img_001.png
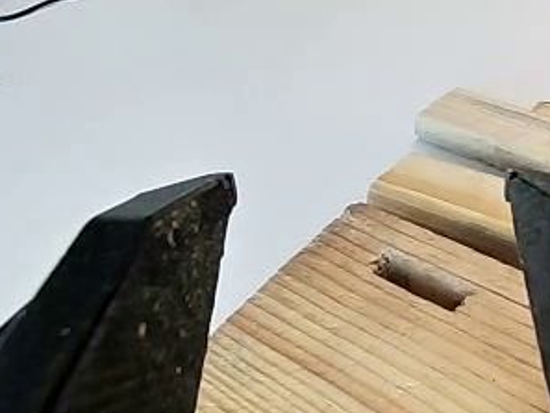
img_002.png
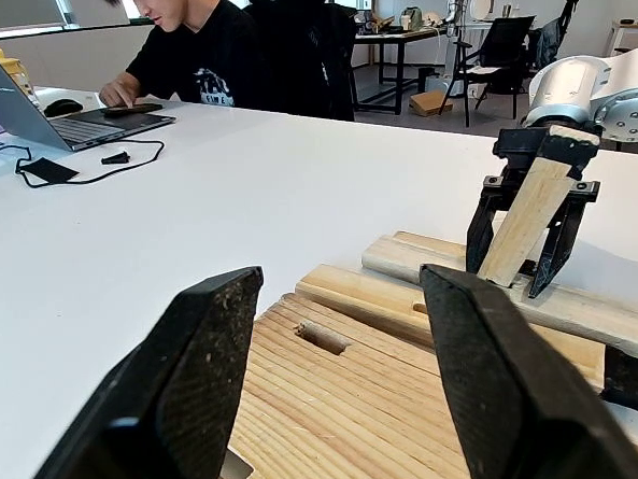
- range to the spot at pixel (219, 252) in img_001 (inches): 4
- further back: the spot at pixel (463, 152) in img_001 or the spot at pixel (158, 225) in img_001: spot at pixel (463, 152) in img_001
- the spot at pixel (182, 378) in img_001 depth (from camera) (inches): 3
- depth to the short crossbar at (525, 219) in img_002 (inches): 9
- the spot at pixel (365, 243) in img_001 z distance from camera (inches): 9
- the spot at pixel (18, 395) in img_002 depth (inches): 9
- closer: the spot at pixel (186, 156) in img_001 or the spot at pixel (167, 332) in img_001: spot at pixel (167, 332) in img_001
